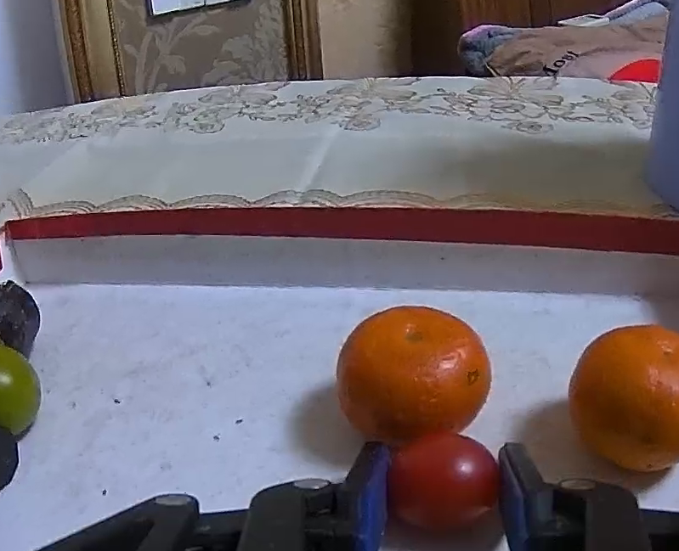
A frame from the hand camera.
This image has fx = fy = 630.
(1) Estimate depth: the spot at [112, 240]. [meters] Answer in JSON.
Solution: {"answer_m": 0.273}
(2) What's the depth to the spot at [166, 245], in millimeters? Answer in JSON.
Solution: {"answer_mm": 269}
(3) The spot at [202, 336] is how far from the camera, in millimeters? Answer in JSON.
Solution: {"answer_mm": 243}
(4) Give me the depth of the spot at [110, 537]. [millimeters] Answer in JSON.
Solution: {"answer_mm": 81}
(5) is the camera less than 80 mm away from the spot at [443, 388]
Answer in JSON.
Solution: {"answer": false}
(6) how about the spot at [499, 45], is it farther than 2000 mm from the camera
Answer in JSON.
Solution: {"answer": false}
